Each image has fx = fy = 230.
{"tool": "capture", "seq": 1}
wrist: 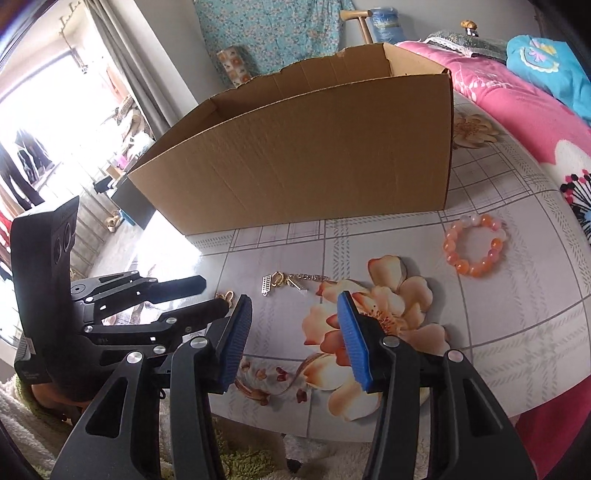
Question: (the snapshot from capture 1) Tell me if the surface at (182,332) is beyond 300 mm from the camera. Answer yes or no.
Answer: no

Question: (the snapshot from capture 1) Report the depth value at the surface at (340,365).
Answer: 125 mm

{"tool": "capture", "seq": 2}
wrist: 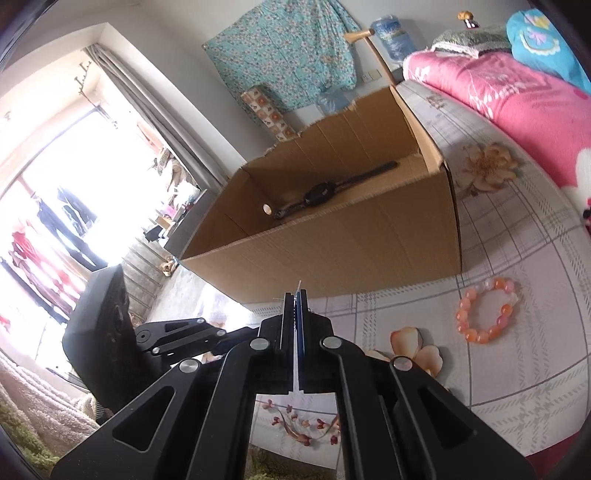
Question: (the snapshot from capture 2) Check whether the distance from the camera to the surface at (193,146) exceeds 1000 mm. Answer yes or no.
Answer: yes

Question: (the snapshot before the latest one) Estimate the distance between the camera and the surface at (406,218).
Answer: 170 mm

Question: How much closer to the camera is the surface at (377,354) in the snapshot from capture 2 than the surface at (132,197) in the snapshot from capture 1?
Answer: 1097 mm

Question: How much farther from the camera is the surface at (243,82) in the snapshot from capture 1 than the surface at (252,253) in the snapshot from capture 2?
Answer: 1386 mm

